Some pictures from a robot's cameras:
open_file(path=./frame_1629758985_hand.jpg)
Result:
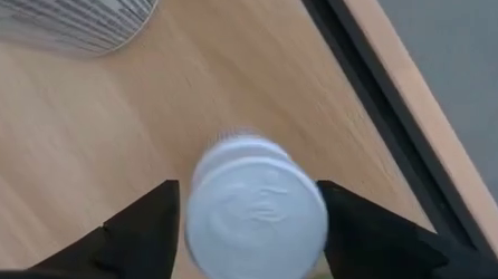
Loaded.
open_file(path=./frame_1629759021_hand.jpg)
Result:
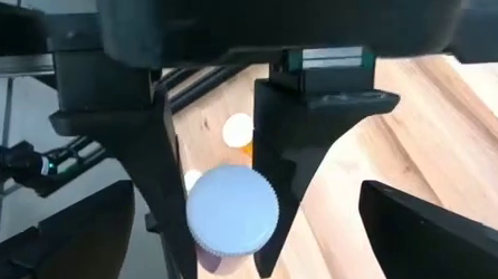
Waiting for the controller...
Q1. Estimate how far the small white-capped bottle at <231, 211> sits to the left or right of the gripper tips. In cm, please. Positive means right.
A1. -0.6

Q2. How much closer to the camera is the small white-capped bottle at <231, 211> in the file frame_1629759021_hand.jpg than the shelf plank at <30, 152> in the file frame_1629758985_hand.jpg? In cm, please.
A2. 4.6

